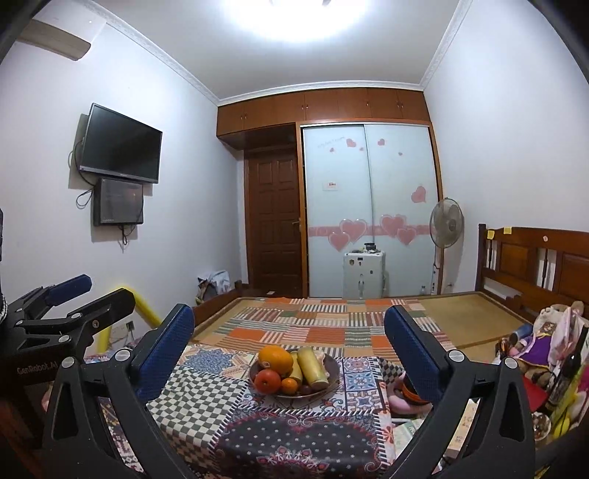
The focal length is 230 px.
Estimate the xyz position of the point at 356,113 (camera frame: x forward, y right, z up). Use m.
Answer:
(2.127, 0.762, 1.444)

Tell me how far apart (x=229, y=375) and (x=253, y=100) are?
283.8 centimetres

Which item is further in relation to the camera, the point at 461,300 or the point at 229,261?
the point at 229,261

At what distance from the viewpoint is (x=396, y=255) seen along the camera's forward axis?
2166 millimetres

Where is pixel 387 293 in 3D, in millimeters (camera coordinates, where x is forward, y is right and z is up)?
(2204, 1046, -511)

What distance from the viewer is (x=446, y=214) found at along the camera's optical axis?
5.115 feet

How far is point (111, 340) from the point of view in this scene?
3.432 feet

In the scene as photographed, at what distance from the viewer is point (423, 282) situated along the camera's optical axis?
209.2 cm

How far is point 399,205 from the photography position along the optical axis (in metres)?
2.129

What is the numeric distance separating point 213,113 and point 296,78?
1098 millimetres

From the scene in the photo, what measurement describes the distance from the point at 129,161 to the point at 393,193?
2.353 metres

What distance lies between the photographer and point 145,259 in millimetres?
1461

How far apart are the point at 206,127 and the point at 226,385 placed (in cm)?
262.0

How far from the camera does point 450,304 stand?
1164 mm

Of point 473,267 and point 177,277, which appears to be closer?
point 473,267

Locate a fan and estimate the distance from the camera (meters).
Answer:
(446, 223), 1.557 meters

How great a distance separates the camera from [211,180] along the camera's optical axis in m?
2.456

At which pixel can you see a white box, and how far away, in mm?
[364,274], 1898 mm

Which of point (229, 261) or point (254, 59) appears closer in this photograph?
point (254, 59)

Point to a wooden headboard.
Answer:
[533, 265]
